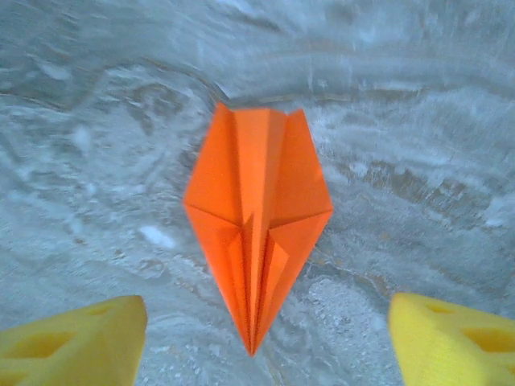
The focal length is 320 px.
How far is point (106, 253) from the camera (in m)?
0.261
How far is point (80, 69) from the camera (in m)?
0.286
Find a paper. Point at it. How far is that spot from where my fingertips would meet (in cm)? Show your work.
Where the fingertips would meet: pixel (265, 312), depth ≈ 9.3 cm
Paper: pixel (257, 209), depth ≈ 23.6 cm
Ahead = object depth - fingertip depth = 23.6 - 9.3 = 14.3 cm
Right of the fingertips ≈ -0.4 cm
Down from the fingertips ≈ -2.3 cm
Straight-line distance = √(ahead² + right² + down²) = √(14.3² + (-0.4)² + (-2.3)²) = 14.5 cm
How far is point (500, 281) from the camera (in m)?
0.280
